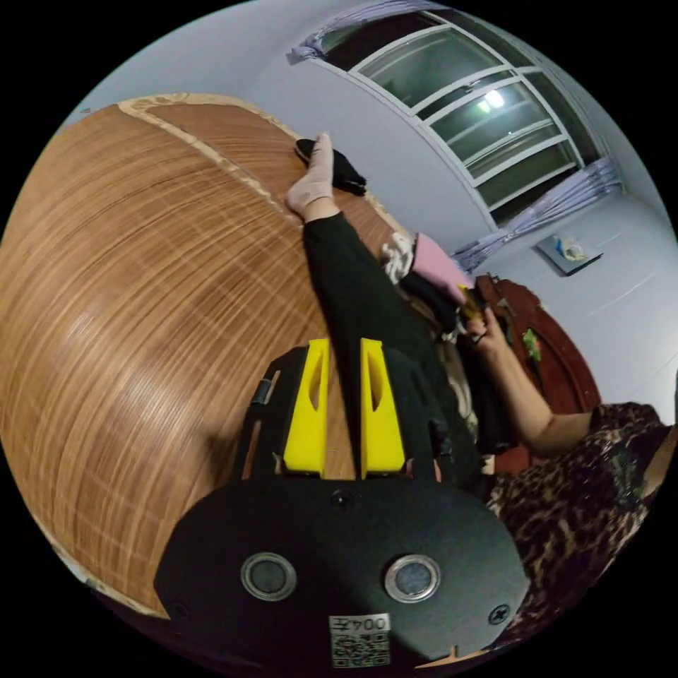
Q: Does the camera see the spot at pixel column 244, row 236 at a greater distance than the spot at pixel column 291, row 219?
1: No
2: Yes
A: 1
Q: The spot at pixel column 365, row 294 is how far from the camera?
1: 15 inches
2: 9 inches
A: 1
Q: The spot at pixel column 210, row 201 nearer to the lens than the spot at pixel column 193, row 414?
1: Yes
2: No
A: 2
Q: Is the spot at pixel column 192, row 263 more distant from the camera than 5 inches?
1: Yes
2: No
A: 1
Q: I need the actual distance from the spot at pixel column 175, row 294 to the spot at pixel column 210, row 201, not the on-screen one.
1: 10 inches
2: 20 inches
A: 1
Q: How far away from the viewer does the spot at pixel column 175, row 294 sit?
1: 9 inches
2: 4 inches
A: 1
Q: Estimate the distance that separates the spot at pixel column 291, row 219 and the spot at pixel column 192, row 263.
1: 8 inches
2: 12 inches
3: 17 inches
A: 2
